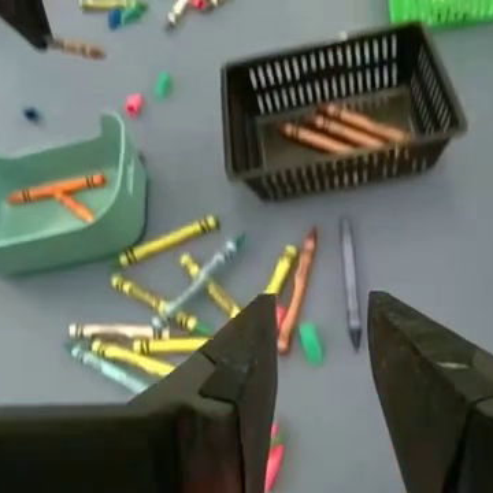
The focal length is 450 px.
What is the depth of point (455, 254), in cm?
29.2
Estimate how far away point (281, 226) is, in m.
0.328
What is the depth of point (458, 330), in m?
0.269
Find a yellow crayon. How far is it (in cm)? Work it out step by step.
Pixel: (204, 225)
Opposite edges: (119, 261), (216, 220)
Span in the image = √((216 - 119)² + (261 - 220)²) = 105 px
Physical span ≈ 7.9 cm
Distance from the camera = focal length · physical span / span in the image = 450 · 7.9 / 105 = 33.9 cm
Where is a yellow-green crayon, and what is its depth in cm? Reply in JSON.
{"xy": [104, 349], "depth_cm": 30.3}
